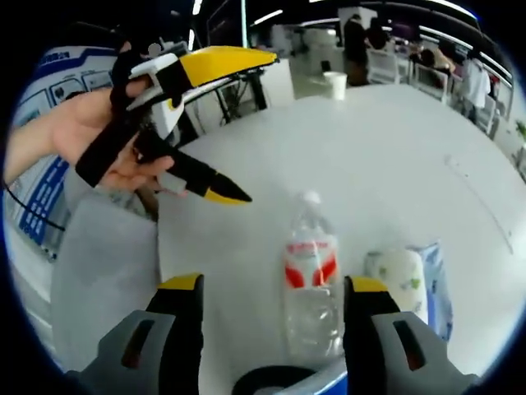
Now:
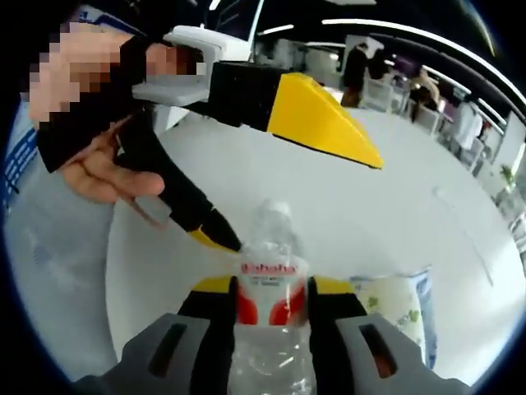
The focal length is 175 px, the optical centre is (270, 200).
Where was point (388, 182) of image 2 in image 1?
[400, 158]
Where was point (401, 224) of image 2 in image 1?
[415, 198]
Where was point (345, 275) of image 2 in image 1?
[365, 250]
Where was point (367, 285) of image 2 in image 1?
[379, 257]
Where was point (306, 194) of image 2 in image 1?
[325, 182]
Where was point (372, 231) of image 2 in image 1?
[387, 208]
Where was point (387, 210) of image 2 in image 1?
[401, 186]
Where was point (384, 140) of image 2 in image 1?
[394, 114]
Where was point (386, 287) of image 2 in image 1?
[394, 258]
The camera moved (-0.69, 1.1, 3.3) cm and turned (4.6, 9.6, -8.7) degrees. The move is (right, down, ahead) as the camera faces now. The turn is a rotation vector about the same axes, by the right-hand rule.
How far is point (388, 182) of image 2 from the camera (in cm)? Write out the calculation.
Same point in image 1: (400, 158)
Lens distortion: too large to triangulate
Depth by eye ≈ 26.0 cm
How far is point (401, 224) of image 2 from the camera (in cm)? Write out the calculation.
Same point in image 1: (415, 198)
Lens distortion: too large to triangulate
Depth by eye ≈ 19.7 cm
